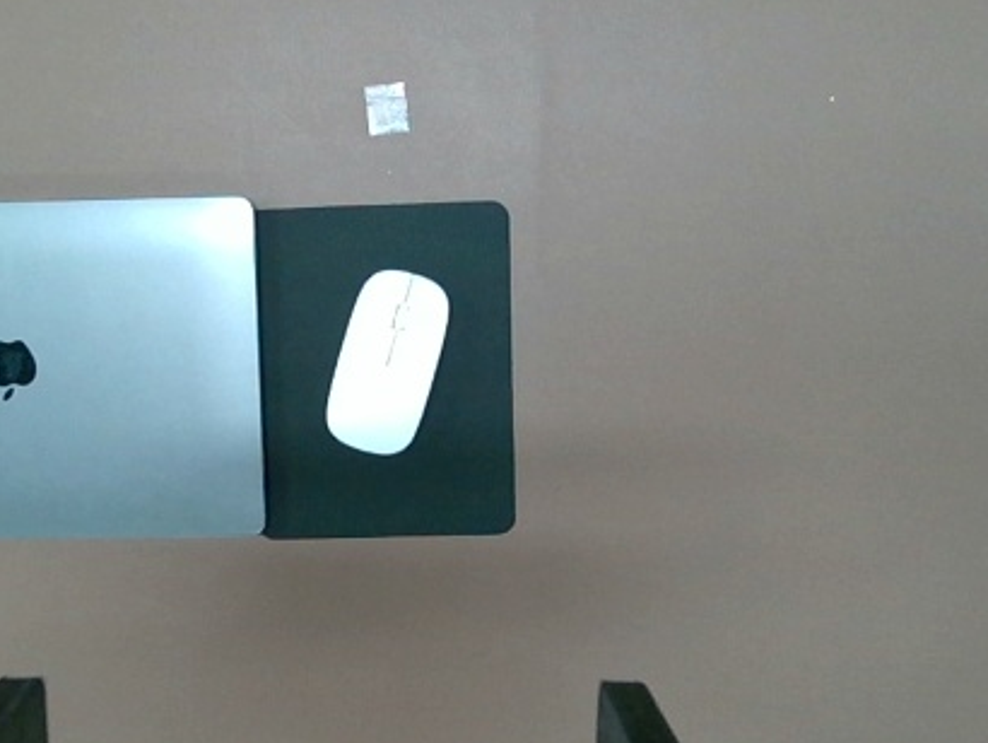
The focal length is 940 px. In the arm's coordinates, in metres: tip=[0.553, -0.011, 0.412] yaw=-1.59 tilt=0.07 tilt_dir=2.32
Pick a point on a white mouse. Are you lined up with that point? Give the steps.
White mouse: pixel (393, 338)
Going straight down, the gripper lands at: (401, 359)
Error right in the picture ≈ -0.003 m
Error up in the picture ≈ 0.013 m
Picture right, in the arm's axes = (cos(yaw), sin(yaw)) = (cos(-1.59), sin(-1.59)) = (-0.019, -1.000)
Picture up, in the arm's axes = (-sin(yaw), cos(yaw)) = (1.000, -0.019)
Move = error right × picture right + error up × picture up = -0.003 × (-0.019, -1.000) + 0.013 × (1.000, -0.019) = (0.013, 0.003) m
Target = tip + move = (0.553, -0.011) + (0.013, 0.003) = (0.566, -0.008) m
Distance to move = √(0.013² + 0.003²) = 0.013 m
Lined up (within 0.02 m)? 0.013 < 0.02, so yes
